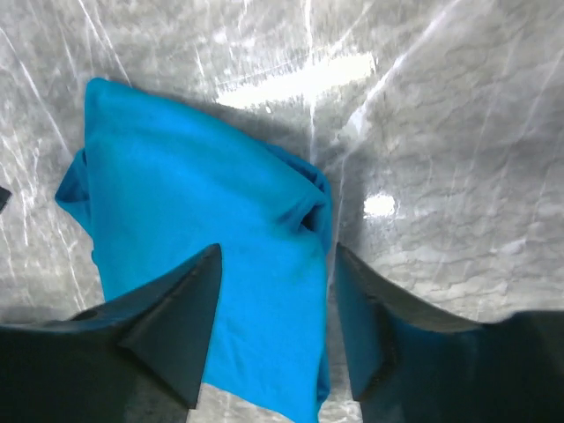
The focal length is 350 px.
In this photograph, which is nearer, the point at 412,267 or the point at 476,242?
the point at 476,242

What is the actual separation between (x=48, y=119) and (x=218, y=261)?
0.264m

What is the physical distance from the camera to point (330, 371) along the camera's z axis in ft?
0.894

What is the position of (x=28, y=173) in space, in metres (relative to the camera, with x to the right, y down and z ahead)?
(-0.265, -0.037, 0.349)

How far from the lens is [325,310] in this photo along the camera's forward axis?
21.0cm

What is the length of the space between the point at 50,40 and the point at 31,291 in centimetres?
35.2

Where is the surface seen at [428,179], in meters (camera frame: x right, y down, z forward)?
(0.074, -0.016, 0.184)

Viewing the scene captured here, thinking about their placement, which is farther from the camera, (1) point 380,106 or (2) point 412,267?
(2) point 412,267

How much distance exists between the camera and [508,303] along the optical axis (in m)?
0.192

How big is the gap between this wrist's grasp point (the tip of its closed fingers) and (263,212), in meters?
0.045

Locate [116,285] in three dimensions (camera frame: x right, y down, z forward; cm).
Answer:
(-14.4, 6.3, 28.7)

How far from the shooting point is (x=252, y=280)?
22.2cm

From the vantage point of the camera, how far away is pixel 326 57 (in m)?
0.182

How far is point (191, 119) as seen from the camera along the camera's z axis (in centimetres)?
20.8

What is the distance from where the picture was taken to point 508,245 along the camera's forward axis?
0.591 ft

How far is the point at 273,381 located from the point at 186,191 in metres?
0.154

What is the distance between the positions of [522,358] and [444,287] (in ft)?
0.615

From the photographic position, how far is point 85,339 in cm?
5.2

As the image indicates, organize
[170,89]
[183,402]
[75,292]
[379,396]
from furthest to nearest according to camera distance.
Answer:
[75,292] > [170,89] > [183,402] > [379,396]

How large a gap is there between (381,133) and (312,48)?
5.8cm

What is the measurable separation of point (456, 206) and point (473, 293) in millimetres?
55

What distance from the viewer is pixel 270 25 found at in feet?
0.616

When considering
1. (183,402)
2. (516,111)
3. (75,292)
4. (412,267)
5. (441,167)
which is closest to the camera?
(183,402)

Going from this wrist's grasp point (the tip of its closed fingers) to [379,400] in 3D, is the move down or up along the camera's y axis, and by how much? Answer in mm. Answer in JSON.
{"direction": "down", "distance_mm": 24}

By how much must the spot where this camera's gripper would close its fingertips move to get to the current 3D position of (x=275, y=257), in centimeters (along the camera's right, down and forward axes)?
(-0.3, 1.0, 5.4)

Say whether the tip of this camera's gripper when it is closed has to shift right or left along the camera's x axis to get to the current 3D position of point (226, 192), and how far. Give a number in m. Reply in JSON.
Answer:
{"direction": "left", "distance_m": 0.030}

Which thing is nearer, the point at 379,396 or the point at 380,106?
the point at 379,396
